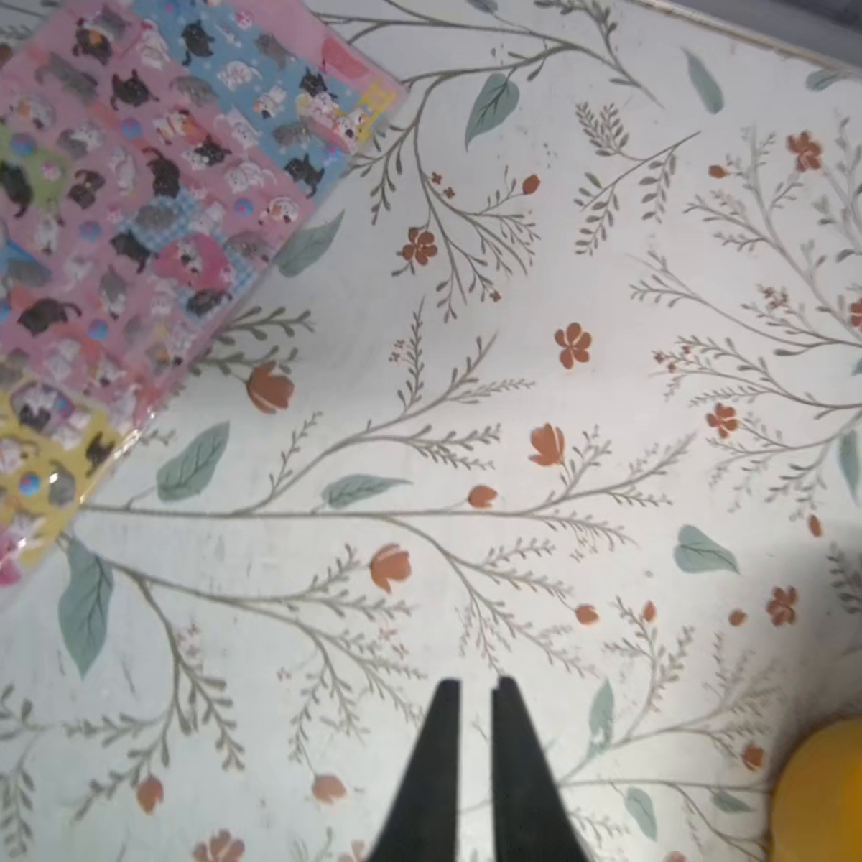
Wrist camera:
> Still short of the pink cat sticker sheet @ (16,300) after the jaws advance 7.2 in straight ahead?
no
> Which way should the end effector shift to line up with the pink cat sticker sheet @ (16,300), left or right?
To grasp the pink cat sticker sheet @ (16,300), the jaws have to slide left.
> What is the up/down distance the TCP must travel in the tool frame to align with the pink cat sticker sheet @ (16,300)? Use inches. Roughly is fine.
To bring the jaws onto the pink cat sticker sheet @ (16,300) vertically in the wrist view, the gripper should travel 2 in up.
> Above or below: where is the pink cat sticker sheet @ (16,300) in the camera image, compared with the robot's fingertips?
In the camera image, the pink cat sticker sheet @ (16,300) is above the robot's fingertips.
